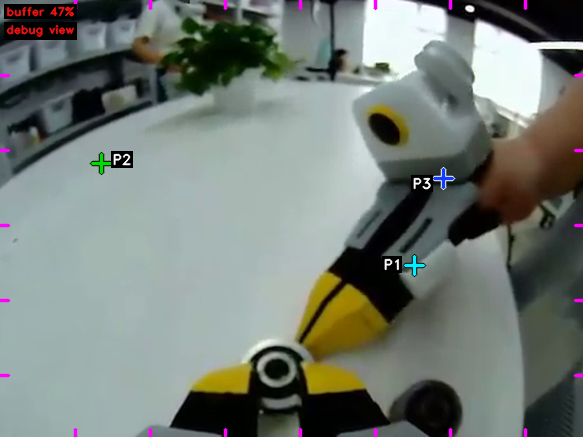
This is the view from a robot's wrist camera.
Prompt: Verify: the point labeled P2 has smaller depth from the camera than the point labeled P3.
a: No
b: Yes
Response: a

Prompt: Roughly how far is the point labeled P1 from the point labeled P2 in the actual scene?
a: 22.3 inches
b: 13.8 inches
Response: a

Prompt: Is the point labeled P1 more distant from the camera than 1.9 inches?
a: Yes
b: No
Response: a

